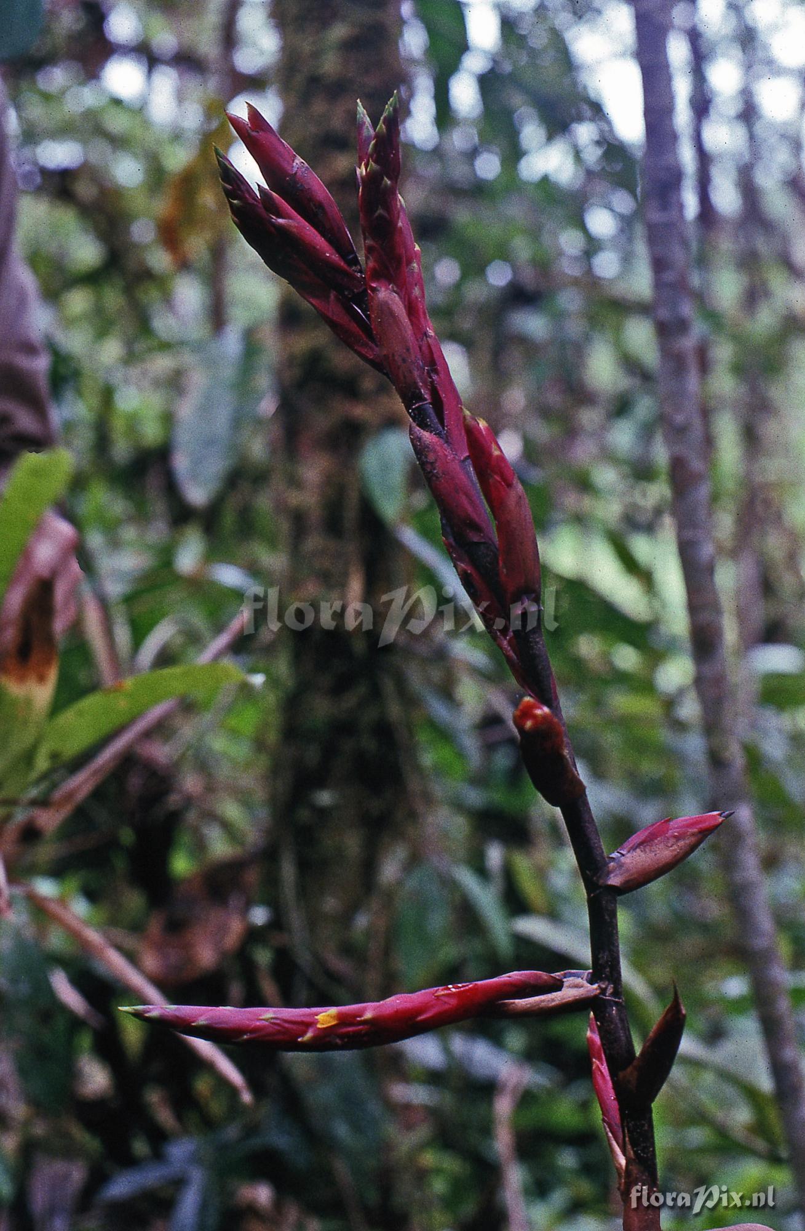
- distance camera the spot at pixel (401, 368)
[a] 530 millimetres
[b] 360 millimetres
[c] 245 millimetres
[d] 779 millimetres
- a
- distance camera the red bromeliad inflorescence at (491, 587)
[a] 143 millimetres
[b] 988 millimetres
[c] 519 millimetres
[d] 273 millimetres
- c
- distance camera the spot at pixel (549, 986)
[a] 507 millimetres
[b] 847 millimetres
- a
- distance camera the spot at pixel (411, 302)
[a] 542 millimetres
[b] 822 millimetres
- a
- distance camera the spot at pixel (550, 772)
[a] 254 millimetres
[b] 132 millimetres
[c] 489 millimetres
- c
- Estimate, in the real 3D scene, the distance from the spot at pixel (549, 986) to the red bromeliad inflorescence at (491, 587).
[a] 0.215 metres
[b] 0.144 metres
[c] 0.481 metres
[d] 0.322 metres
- b
